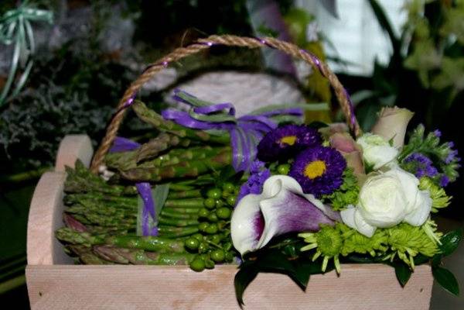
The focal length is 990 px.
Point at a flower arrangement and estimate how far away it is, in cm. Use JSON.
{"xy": [266, 196], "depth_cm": 77.2}
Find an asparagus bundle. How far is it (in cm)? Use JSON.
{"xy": [119, 214], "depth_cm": 85.9}
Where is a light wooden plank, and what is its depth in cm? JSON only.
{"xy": [46, 222], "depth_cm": 81.3}
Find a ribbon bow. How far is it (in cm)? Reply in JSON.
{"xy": [231, 124], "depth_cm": 89.6}
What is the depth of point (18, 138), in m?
1.027
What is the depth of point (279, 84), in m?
1.085
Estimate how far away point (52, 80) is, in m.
1.111
